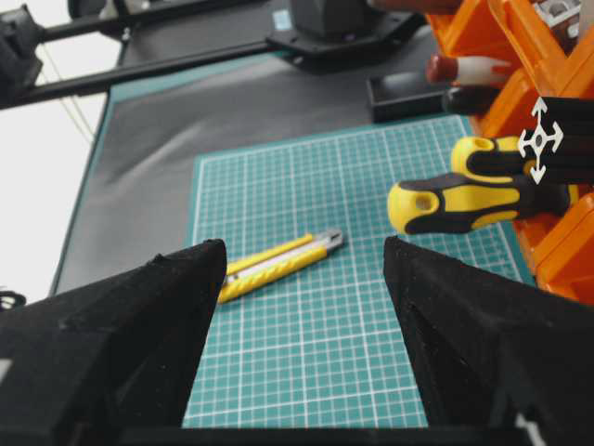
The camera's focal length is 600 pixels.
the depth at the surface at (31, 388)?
About 7.6 cm.
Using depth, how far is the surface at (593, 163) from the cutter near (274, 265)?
It comes to 34.5 cm.
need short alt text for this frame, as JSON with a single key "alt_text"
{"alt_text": "Wrist camera view of a workbench with a yellow utility knife on a green gridded mat, black-and-yellow handled tools and orange bins to the right"}
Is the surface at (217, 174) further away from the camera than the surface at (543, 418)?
yes
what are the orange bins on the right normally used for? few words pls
storing small parts or tools
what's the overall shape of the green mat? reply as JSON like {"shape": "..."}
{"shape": "rectangular"}
